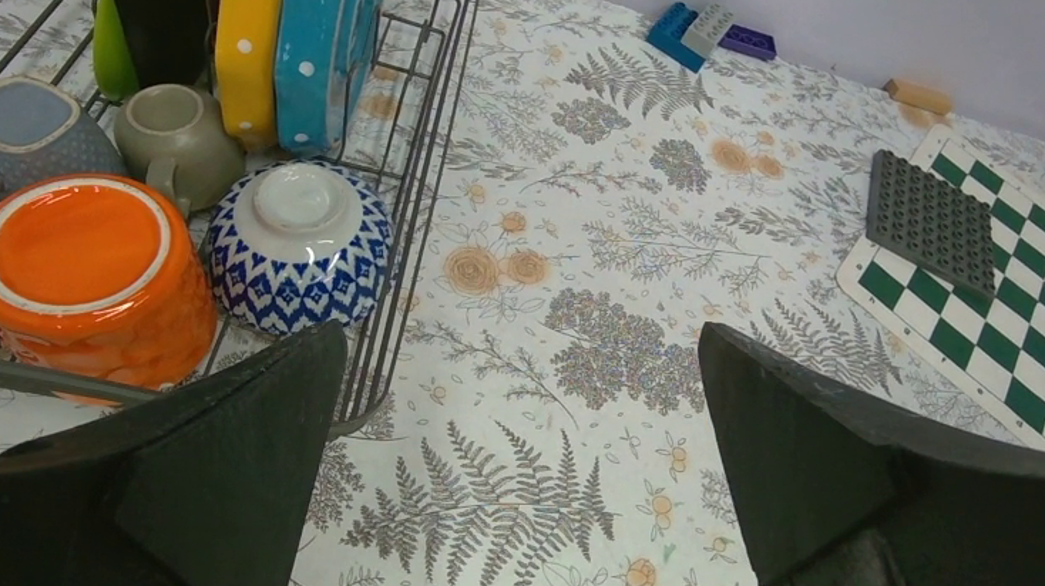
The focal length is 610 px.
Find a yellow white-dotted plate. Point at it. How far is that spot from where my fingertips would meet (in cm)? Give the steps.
Where the fingertips would meet: at (516, 336), depth ≈ 14.9 cm
Yellow white-dotted plate: at (239, 12), depth ≈ 30.0 cm
Forward = object depth - fingertip depth = 30.0 - 14.9 = 15.1 cm
Right of the fingertips ≈ -13.9 cm
Down from the fingertips ≈ -14.1 cm
Total distance = sqrt(forward^2 + right^2 + down^2) = sqrt(15.1^2 + (-13.9)^2 + (-14.1)^2) = 24.9 cm
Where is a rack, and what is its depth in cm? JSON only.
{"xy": [395, 150], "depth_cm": 47.3}
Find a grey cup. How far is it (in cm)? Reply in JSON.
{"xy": [30, 140], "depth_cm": 27.8}
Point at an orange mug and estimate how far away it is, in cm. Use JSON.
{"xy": [80, 273], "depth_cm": 25.8}
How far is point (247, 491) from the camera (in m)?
0.10
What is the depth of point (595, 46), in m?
0.61
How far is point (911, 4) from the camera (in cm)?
63.1
